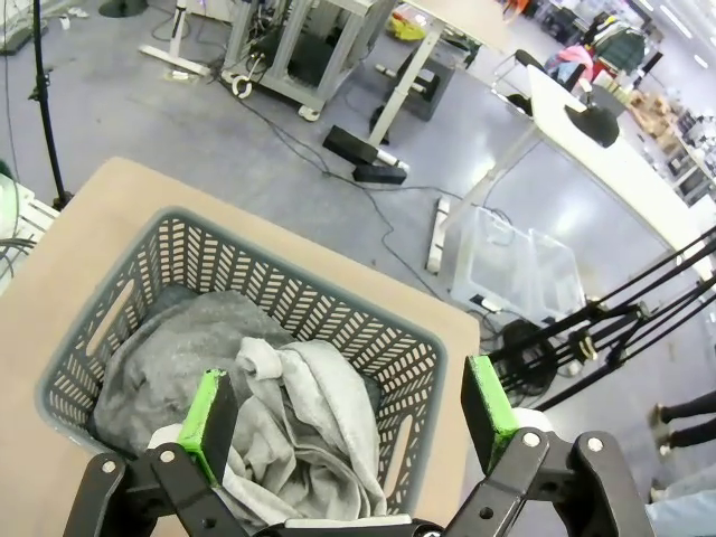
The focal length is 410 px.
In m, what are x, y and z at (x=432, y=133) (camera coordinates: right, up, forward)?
(0.466, 0.933, 2.444)

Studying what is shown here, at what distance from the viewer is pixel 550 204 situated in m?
2.63

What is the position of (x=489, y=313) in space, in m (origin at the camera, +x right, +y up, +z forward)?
(0.608, -0.152, 1.832)

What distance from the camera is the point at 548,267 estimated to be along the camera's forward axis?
215.5cm

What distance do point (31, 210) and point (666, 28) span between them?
724.1 cm

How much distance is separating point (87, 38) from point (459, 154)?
247.6 cm

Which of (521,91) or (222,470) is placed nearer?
(222,470)

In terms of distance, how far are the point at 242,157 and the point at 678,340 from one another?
337.7 centimetres

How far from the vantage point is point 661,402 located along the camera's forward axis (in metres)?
2.10

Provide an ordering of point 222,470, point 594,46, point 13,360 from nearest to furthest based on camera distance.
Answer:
1. point 222,470
2. point 13,360
3. point 594,46

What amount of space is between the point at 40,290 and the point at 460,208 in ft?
5.65

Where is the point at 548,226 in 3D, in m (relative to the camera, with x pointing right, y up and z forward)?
(1.244, 0.357, 2.463)

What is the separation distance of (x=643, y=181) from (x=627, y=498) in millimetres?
1779

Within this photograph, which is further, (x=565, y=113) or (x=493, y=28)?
(x=493, y=28)

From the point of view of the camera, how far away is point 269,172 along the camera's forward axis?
175.5 centimetres

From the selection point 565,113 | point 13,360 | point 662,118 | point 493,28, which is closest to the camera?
point 13,360

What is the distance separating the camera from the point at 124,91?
5.480 ft

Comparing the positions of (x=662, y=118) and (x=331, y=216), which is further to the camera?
(x=662, y=118)

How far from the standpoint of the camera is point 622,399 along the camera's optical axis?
1941mm

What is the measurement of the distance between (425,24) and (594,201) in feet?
6.83

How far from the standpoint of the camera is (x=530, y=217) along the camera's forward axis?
95.40 inches

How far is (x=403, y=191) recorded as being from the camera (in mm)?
2037

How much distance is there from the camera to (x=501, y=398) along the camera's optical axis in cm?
11.3
